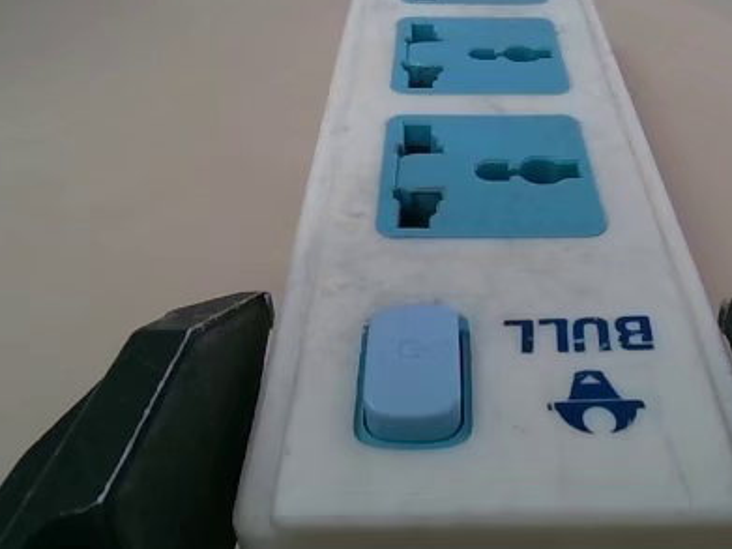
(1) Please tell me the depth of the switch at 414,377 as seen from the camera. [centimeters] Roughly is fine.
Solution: 8cm.
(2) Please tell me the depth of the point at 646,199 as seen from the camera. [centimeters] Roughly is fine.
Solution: 10cm.
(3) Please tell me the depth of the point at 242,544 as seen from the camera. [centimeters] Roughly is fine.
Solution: 7cm.
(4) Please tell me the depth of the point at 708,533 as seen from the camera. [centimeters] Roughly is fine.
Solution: 7cm.
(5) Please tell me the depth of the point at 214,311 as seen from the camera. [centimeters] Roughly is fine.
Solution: 9cm.
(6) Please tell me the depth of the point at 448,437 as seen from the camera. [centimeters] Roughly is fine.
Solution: 7cm.
